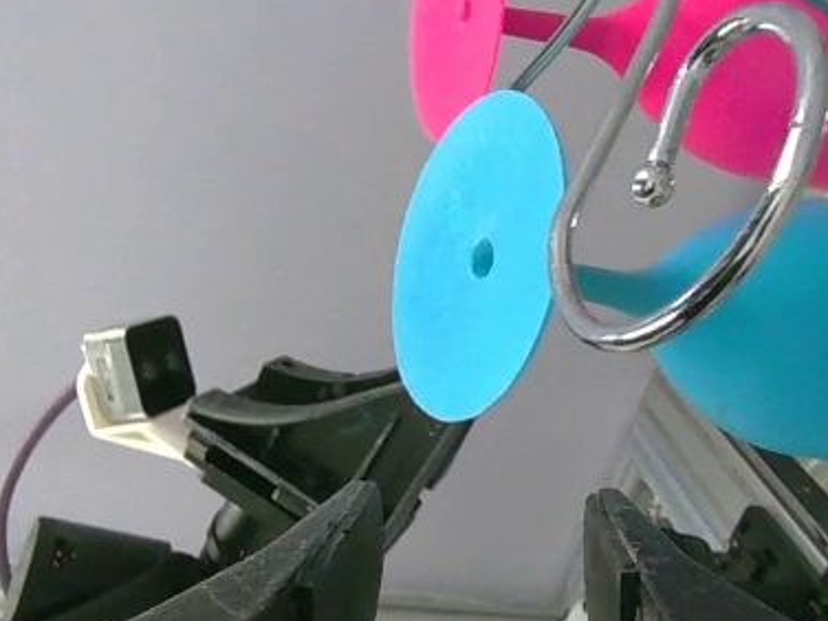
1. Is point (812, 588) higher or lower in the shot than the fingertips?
Lower.
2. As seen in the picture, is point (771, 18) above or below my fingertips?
Above.
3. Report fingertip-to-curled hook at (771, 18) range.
8.5 cm.
